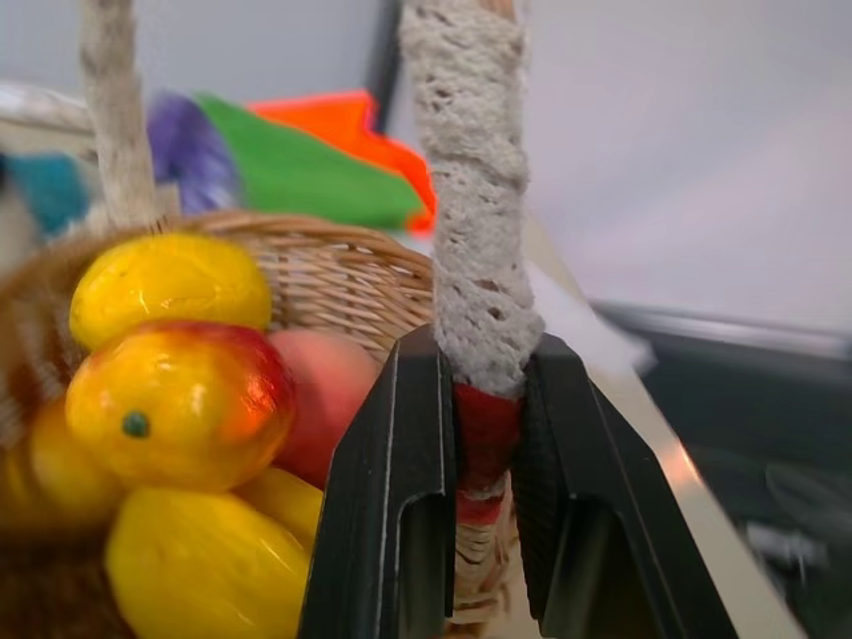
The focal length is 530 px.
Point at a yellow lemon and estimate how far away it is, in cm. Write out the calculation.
Position in the image: (167, 286)
Endpoints: (72, 298), (263, 275)
Span in the image = sqrt((263 - 72)^2 + (298 - 275)^2) = 192 px
Actual span: about 6.2 cm
Distance from the camera = focal length * actual span / span in the image = 530 * 6.2 / 192 = 17.1 cm
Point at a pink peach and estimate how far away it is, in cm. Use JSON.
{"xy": [332, 386], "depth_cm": 18.3}
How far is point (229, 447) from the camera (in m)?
0.127
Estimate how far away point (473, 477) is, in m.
0.080
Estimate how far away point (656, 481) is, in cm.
6.3
